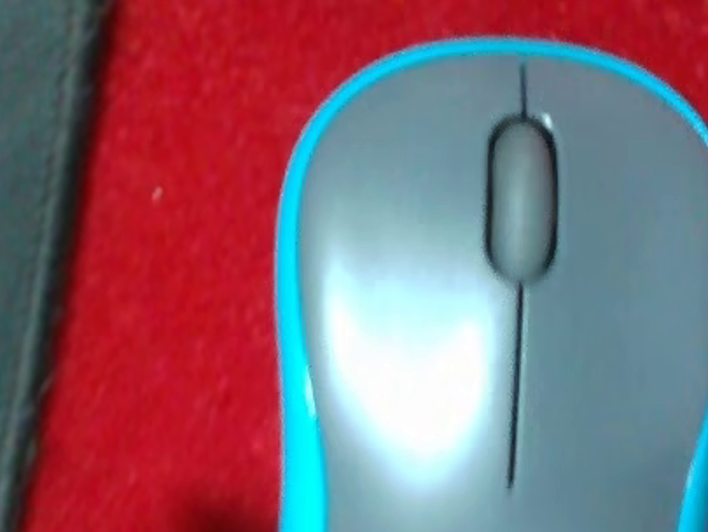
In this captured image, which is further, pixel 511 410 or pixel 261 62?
pixel 261 62

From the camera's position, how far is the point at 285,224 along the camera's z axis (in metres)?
0.13

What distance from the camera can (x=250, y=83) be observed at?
147 millimetres

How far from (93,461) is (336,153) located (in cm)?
6.1

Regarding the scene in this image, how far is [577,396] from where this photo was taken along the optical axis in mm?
118

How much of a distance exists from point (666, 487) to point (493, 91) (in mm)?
50

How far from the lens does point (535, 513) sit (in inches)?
4.61

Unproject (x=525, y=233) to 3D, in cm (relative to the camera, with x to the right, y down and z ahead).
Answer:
(1.9, -0.4, 11.9)

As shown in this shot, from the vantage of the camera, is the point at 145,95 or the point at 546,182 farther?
the point at 145,95

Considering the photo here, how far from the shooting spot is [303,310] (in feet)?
0.41

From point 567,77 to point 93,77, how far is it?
0.06 m

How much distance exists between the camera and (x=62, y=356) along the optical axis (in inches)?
6.00

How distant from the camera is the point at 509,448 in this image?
117mm

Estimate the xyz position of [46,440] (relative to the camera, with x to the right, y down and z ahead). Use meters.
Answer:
(-0.044, 0.025, 0.154)

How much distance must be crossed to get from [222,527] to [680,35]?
93mm

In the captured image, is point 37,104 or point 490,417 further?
point 37,104

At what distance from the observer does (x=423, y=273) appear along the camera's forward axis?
0.393ft

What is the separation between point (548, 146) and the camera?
122mm

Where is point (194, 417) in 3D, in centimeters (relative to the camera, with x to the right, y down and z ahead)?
(-2.3, 2.2, 15.2)

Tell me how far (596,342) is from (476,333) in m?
0.01
